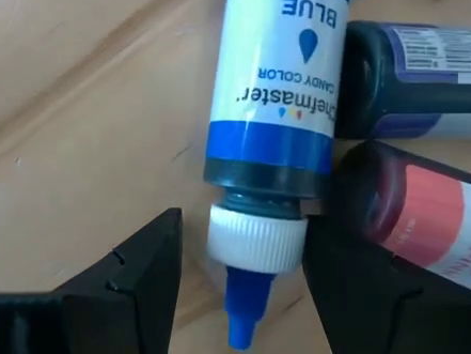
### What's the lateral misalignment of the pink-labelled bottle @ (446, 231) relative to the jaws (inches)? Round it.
That's 2 in to the right.

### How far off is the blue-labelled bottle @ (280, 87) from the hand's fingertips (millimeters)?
About 46 mm from the blue-labelled bottle @ (280, 87).

